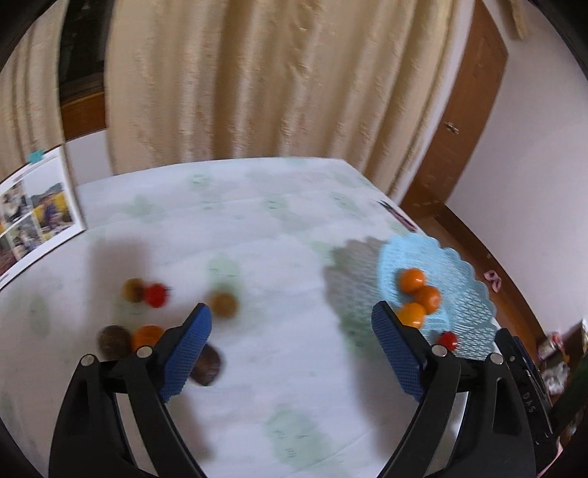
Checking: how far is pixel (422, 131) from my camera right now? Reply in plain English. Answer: Roughly 78.7 centimeters.
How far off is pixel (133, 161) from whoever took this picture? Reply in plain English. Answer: Roughly 49.5 centimeters.
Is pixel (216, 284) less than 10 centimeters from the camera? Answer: nope
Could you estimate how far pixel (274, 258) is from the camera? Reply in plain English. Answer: The depth is 29.1 centimeters.
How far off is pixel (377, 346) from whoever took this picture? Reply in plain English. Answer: Close to 22.6 centimeters.
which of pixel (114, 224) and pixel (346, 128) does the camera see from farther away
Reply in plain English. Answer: I think pixel (346, 128).
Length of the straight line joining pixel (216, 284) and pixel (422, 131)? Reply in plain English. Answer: roughly 101.0 centimeters
